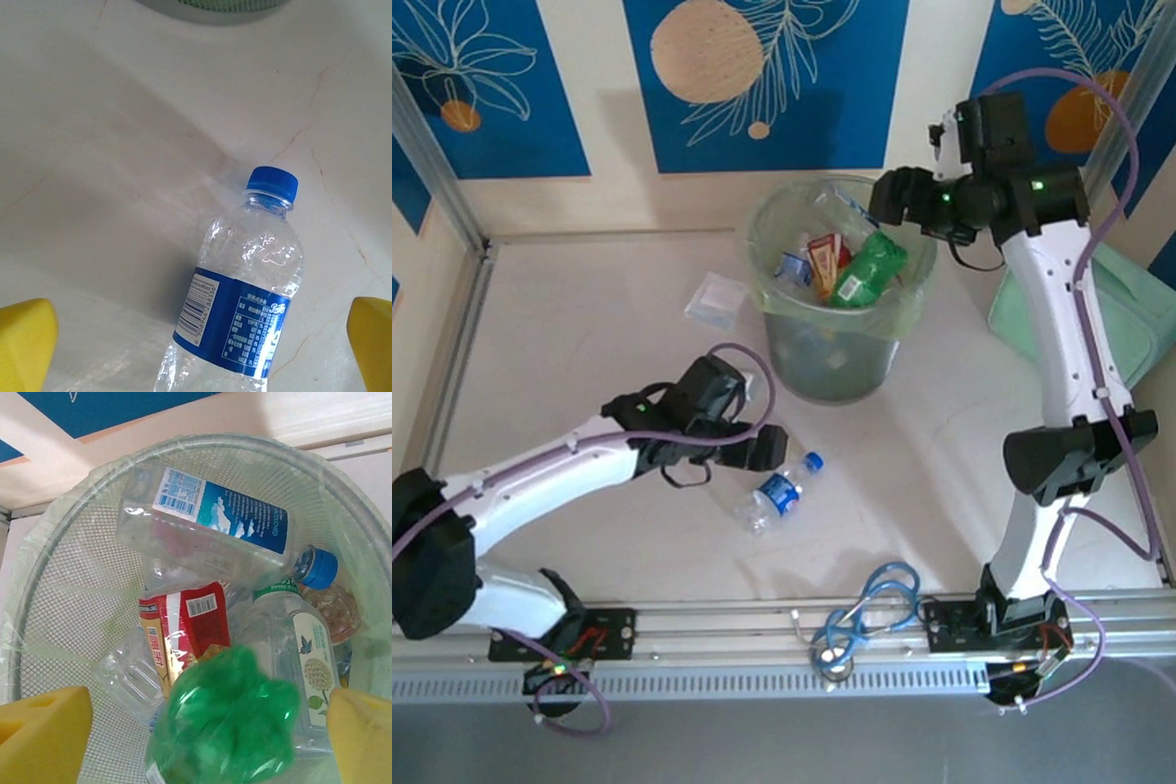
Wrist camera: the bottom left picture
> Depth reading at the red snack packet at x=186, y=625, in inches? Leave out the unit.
8.3
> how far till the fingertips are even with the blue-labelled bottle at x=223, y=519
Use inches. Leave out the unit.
5.0
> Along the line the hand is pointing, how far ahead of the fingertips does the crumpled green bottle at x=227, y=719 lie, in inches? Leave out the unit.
1.0
